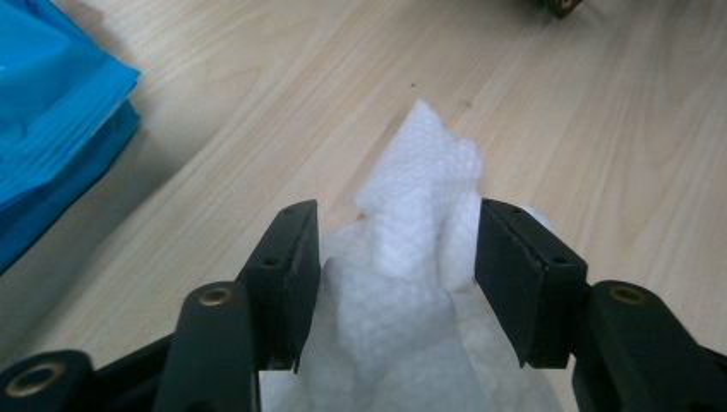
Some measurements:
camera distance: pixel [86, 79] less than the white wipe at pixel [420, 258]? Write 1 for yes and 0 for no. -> 0
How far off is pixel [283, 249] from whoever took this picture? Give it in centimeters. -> 7.4 centimeters.
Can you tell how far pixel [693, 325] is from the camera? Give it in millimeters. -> 125 millimeters.
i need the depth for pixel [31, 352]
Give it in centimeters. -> 11.1 centimeters.
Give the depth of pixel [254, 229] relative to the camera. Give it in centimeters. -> 13.3 centimeters.
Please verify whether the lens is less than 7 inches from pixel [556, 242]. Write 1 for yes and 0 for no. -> 1
